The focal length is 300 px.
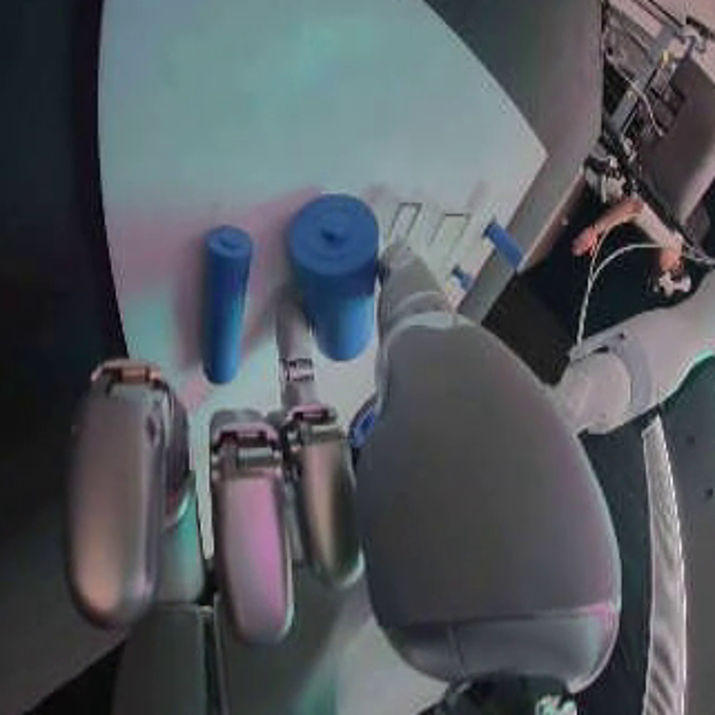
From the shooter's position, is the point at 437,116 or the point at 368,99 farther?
the point at 437,116

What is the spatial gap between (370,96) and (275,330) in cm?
9.3

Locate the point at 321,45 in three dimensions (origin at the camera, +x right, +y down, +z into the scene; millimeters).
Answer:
(-11, -74, 72)

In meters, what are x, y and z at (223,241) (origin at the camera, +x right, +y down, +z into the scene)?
(-0.040, -0.028, 0.084)

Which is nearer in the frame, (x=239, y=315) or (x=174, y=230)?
(x=174, y=230)

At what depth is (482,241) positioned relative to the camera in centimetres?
29.1

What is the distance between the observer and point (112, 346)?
0.269 ft

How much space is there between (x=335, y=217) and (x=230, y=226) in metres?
0.041

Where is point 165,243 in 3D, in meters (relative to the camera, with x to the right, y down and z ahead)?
(-0.057, -0.027, 0.077)

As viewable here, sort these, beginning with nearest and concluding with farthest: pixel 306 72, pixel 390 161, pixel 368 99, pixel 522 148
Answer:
pixel 306 72 < pixel 368 99 < pixel 390 161 < pixel 522 148

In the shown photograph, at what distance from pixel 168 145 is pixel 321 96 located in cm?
4.9

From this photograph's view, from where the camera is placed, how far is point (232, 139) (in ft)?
0.241

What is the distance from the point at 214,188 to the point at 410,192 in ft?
0.350

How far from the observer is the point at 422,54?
9.6cm

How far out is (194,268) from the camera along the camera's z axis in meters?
0.090

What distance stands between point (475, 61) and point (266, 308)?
14.1 cm

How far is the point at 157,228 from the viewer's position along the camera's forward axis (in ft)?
0.236

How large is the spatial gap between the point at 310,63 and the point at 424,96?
6.2 centimetres

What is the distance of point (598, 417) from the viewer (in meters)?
0.307

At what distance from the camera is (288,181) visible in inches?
3.82

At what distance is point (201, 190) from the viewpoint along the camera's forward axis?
0.076m

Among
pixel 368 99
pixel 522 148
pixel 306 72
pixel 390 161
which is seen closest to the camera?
pixel 306 72
